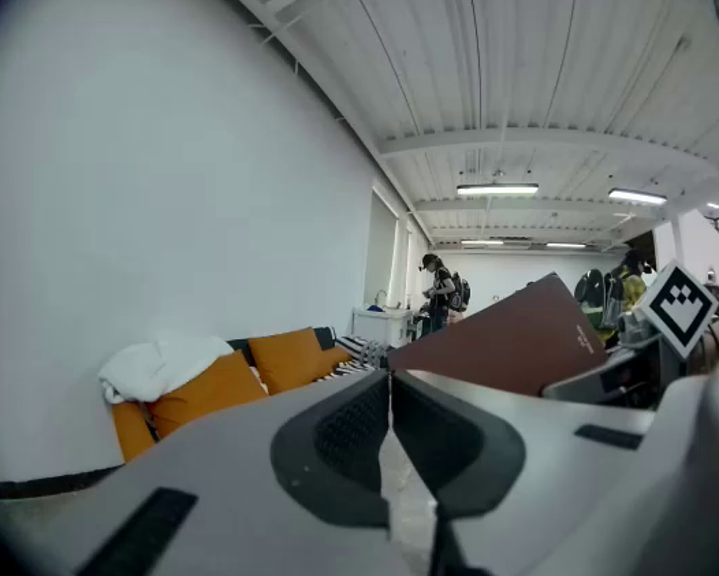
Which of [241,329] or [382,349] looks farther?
[382,349]

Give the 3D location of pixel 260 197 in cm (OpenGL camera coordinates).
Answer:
(-64.3, 56.4, -119.8)

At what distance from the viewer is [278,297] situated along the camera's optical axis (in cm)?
140.3

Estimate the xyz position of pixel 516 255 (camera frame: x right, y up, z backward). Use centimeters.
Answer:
(388.4, 77.6, -425.3)

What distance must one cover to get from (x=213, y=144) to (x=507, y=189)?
3180 millimetres

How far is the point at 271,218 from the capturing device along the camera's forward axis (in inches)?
51.04

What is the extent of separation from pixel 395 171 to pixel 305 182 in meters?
1.949

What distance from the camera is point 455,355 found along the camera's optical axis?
0.207 m

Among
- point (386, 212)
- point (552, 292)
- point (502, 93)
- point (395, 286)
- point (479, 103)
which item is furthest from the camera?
point (395, 286)

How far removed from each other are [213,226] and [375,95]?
186.5cm

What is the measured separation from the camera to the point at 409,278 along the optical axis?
460.9cm

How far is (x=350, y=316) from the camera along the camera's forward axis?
2.277 metres

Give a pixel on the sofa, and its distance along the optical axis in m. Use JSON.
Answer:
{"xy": [216, 387], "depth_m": 0.752}

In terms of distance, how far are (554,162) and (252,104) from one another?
3.439m

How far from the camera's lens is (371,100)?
159.5 centimetres

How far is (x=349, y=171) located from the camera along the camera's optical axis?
2.064 m

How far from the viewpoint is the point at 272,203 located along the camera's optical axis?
1.287m

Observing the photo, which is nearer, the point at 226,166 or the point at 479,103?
the point at 226,166
